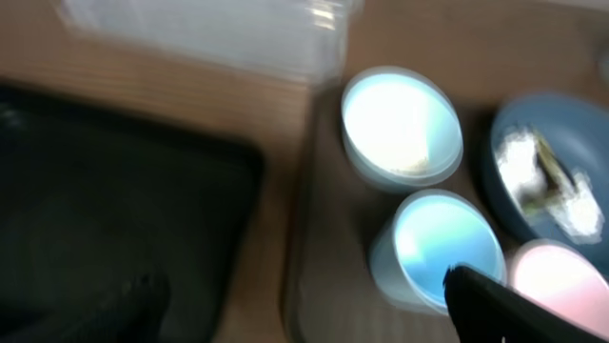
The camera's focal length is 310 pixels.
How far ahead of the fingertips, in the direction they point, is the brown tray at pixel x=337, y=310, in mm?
110 mm more.
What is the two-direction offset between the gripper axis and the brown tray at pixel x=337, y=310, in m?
Move 0.026 m to the right and 0.145 m down.
